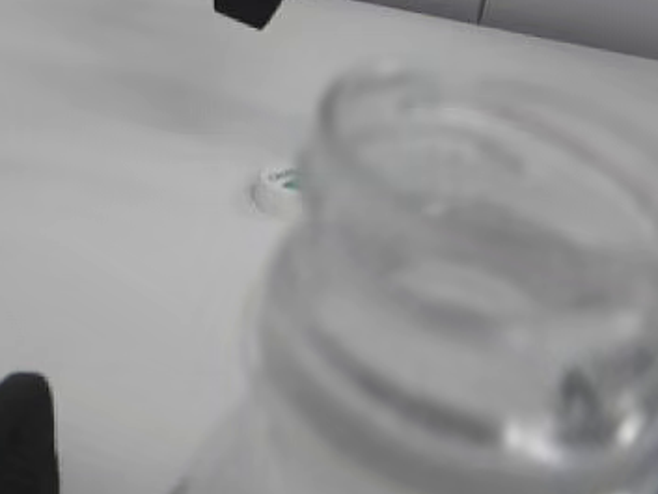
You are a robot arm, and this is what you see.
distance from the surface at (450, 49) to the surface at (485, 416): 0.338 meters
farther object (the surface at (0, 217) | the surface at (485, 416)): the surface at (0, 217)
distance from the surface at (276, 273) to the surface at (0, 217): 0.107 meters
